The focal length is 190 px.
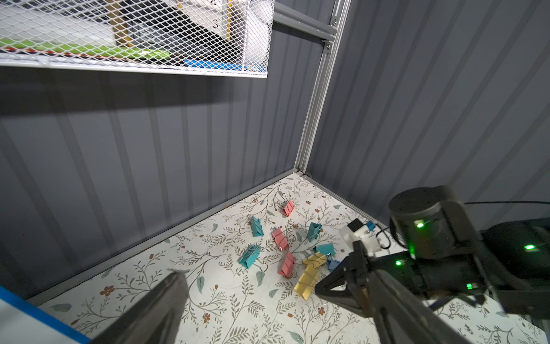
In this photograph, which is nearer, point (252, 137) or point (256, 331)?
point (256, 331)

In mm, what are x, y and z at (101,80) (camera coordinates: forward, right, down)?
(277, -250, -123)

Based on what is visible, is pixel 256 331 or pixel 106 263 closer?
pixel 256 331

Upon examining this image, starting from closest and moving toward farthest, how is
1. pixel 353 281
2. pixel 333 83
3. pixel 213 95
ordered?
pixel 353 281 < pixel 213 95 < pixel 333 83

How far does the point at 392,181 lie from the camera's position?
0.624 m

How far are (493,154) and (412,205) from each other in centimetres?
44.7

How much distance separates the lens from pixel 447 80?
18.75 inches

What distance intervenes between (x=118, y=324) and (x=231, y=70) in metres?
0.284

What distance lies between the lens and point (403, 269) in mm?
238

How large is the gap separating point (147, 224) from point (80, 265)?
0.398ft

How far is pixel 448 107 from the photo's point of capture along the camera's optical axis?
1.600 feet

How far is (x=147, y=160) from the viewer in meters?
0.374

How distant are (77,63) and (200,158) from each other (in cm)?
30.1

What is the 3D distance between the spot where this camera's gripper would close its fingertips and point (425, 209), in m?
0.189

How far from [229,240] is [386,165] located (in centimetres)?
52.5

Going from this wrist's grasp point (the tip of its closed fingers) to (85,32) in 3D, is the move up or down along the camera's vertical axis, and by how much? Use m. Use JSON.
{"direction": "up", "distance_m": 0.172}

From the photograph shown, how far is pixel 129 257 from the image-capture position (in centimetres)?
40.2

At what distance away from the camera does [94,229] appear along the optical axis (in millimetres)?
360

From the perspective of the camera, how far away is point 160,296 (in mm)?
76

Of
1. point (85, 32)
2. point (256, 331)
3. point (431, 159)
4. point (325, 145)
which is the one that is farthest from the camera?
point (325, 145)

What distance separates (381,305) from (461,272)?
0.204m

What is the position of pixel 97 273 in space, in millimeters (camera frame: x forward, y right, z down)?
(364, -336, 180)

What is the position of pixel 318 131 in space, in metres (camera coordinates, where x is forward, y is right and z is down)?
(0.754, 0.172, -0.147)

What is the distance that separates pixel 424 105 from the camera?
1.702 feet

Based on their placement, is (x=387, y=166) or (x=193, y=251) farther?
(x=387, y=166)

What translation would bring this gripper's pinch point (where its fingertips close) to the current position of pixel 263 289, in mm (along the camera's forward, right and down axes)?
(290, -23, 171)

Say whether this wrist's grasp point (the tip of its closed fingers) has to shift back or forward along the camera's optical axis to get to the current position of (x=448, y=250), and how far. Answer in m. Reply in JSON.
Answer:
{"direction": "forward", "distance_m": 0.106}
